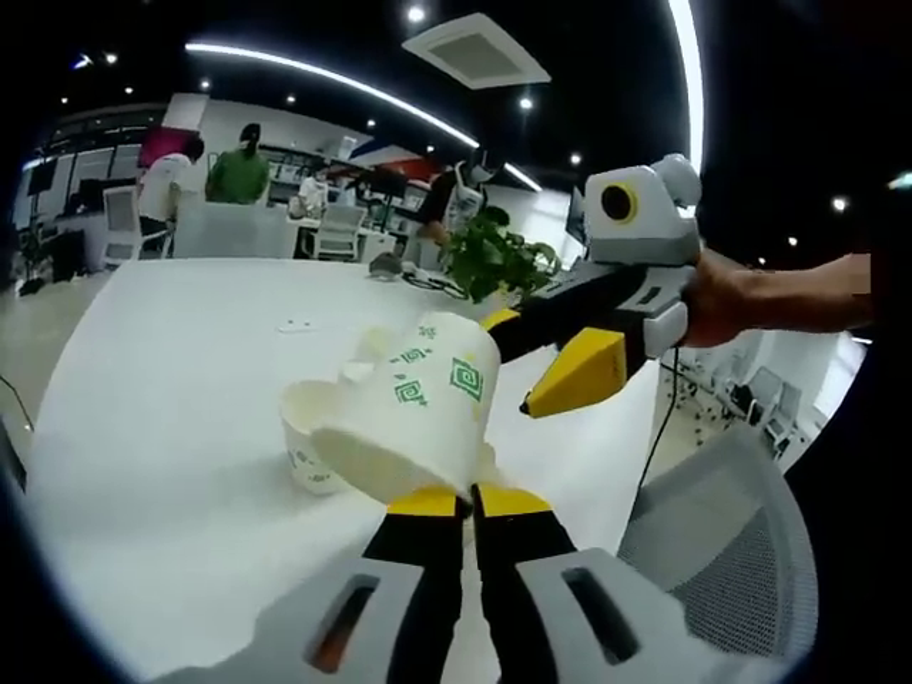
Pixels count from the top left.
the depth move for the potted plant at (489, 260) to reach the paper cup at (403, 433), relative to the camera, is closer
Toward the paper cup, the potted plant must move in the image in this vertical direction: down.
